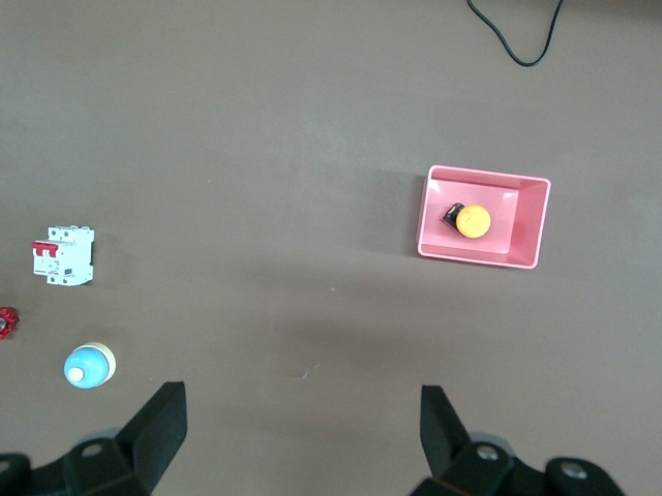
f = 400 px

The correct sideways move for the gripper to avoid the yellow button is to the left.
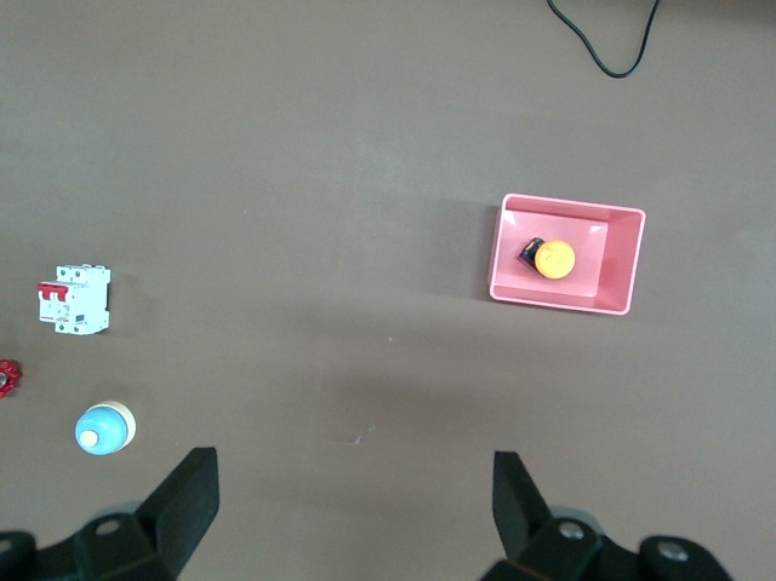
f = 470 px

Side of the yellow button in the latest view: right.
